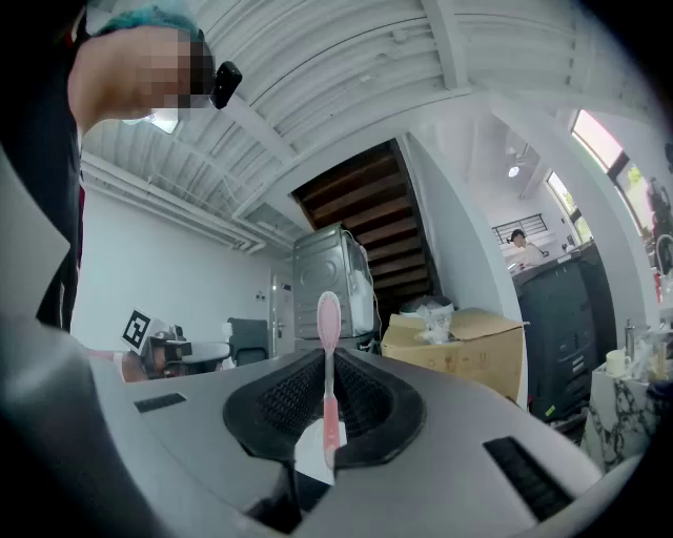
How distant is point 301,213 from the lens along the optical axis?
1.960 metres

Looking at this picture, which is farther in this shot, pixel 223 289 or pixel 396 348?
pixel 223 289

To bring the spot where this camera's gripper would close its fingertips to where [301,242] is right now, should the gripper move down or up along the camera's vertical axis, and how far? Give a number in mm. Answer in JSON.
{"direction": "up", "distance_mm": 280}

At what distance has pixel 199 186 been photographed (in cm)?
148.3

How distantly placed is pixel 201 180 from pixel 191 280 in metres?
1.261

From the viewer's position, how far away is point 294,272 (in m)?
1.282

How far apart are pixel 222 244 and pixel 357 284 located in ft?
7.296

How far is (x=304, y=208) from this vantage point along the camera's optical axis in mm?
1882

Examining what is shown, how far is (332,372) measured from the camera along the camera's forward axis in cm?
9.9

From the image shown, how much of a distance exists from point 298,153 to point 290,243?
4.473 feet

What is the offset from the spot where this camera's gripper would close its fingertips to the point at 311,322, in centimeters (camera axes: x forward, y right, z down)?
(98.2, -16.2, 32.8)

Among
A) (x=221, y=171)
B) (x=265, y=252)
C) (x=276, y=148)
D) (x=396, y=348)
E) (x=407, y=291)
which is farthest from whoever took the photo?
(x=265, y=252)

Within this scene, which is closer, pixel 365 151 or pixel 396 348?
pixel 396 348

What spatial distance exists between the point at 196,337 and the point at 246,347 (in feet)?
2.171

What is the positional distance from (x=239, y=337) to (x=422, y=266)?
106.72 inches

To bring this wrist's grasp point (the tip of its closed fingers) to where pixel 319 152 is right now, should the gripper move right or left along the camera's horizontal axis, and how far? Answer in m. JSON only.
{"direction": "left", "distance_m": 0.143}

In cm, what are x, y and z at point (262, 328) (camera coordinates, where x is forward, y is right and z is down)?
(216.7, -109.1, 89.5)

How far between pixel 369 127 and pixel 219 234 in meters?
2.352

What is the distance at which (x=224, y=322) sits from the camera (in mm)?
1863

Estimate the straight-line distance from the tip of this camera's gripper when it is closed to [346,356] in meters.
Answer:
0.018

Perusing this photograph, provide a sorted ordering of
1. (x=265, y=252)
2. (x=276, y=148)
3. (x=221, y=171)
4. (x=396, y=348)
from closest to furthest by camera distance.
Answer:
(x=396, y=348)
(x=276, y=148)
(x=221, y=171)
(x=265, y=252)

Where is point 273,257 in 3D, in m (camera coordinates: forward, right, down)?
(2.924, -1.180, -0.203)

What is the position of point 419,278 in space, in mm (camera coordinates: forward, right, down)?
(2206, 1246, 156)

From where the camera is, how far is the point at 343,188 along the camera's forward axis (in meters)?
1.713

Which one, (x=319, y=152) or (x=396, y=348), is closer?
(x=396, y=348)

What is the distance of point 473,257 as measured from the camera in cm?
79.5

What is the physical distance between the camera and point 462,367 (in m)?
0.407
